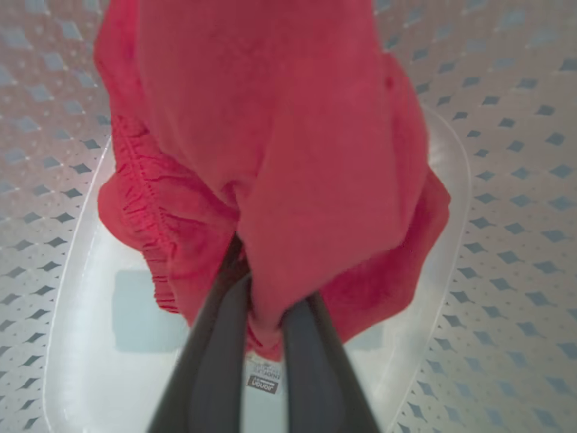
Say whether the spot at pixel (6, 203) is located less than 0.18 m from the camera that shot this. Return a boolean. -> True
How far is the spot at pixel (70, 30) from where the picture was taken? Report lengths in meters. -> 0.075 m
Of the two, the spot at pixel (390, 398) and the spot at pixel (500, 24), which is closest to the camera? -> The spot at pixel (500, 24)
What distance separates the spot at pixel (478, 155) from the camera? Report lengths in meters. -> 0.149 m
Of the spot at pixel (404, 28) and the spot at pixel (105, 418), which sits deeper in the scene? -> The spot at pixel (105, 418)
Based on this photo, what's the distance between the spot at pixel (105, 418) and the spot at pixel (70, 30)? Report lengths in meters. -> 0.188 m
